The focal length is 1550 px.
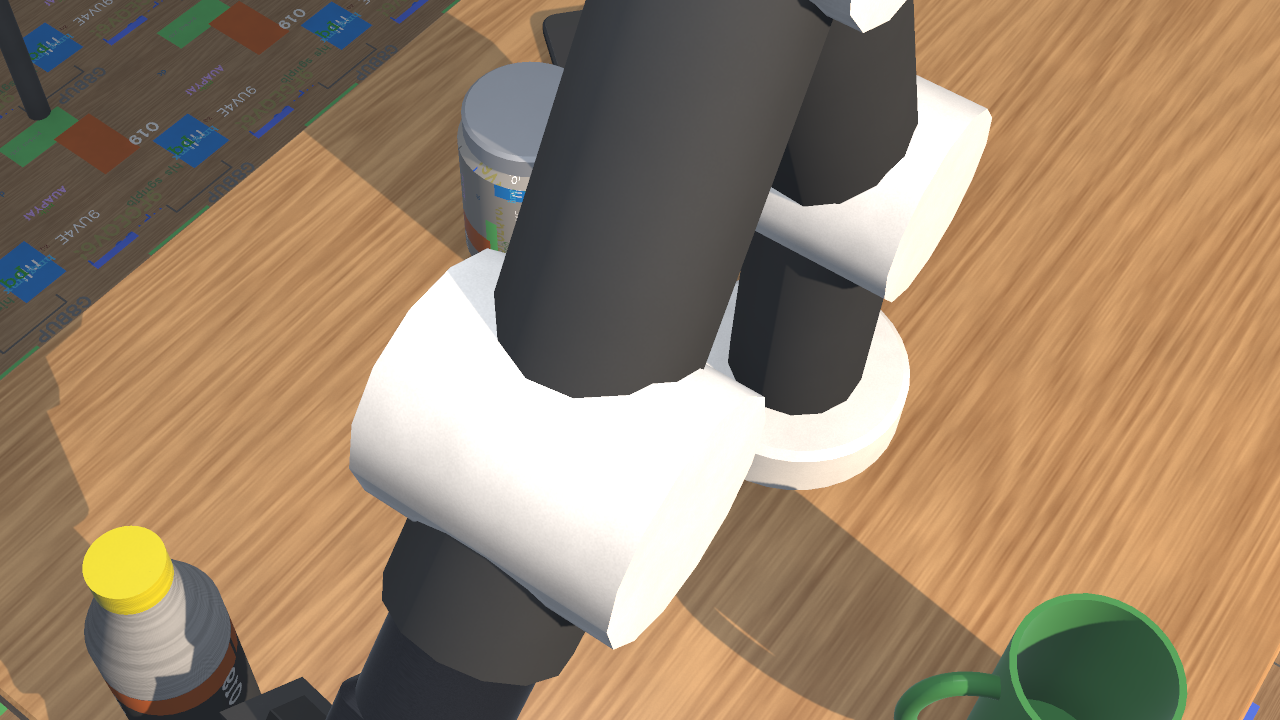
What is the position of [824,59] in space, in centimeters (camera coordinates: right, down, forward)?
(5.9, -9.7, 49.8)

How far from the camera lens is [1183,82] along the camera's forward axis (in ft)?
3.148

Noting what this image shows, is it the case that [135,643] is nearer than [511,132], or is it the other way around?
[135,643]

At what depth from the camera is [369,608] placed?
28.97 inches

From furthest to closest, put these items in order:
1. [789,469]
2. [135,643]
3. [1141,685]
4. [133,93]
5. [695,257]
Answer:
[133,93] → [789,469] → [1141,685] → [135,643] → [695,257]

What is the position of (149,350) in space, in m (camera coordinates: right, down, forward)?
(-0.258, -0.005, 0.816)

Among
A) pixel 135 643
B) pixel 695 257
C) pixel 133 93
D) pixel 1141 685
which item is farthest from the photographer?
pixel 133 93

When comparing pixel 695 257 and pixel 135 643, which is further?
pixel 135 643

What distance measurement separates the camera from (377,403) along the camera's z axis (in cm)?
46.3

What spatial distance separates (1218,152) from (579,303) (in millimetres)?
617

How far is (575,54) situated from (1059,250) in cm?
51.0

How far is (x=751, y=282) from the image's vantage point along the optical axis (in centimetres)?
71.0

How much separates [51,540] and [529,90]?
1.060 ft

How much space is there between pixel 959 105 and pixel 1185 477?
27.9 centimetres

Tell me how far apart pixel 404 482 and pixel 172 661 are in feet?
0.587

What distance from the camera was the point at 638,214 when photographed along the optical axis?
0.429 m

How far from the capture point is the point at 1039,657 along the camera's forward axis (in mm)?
679

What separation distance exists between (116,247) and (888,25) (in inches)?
57.46

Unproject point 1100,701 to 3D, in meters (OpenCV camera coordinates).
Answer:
(0.204, 0.152, 0.688)

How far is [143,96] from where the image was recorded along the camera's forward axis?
1.926 metres

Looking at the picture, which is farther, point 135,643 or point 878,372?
point 878,372

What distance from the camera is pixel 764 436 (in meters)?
0.758

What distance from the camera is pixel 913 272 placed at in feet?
2.205
